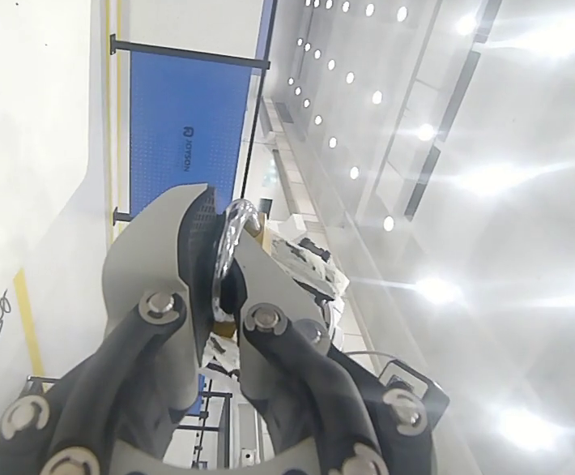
the spot at pixel (x=547, y=212) camera distance: 4.3 m.
camera-to-spot at pixel (x=470, y=173) distance: 5.2 m.
the spot at pixel (x=347, y=113) compared to the spot at pixel (x=64, y=262), nearer: The spot at pixel (x=64, y=262).
